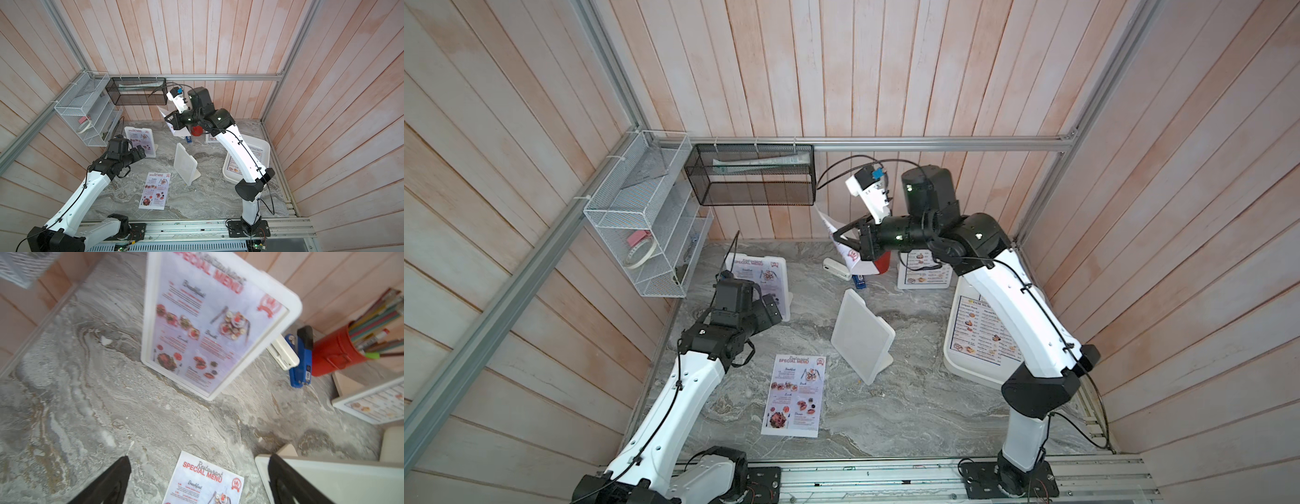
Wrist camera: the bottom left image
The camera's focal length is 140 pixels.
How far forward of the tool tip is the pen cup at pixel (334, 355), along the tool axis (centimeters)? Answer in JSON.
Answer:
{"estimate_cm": 25.6}
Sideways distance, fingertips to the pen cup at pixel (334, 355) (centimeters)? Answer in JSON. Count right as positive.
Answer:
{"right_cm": 31.7}
